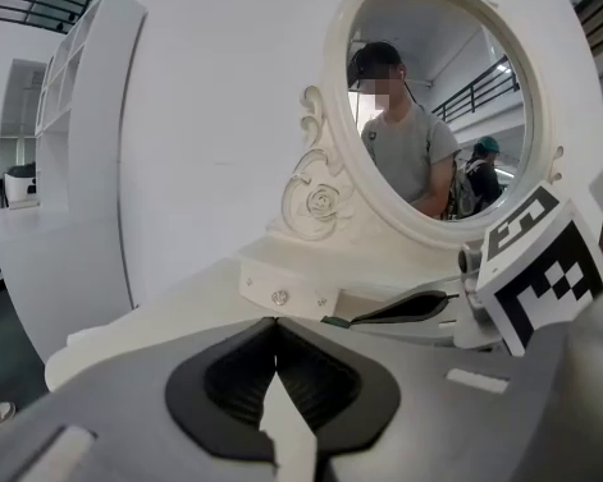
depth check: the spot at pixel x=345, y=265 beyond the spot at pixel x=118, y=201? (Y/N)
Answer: N.
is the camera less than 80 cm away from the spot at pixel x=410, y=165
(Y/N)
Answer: Y.
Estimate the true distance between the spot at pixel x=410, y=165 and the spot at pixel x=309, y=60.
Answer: A string stretched from the spot at pixel x=410, y=165 to the spot at pixel x=309, y=60 would measure 31.2 cm.
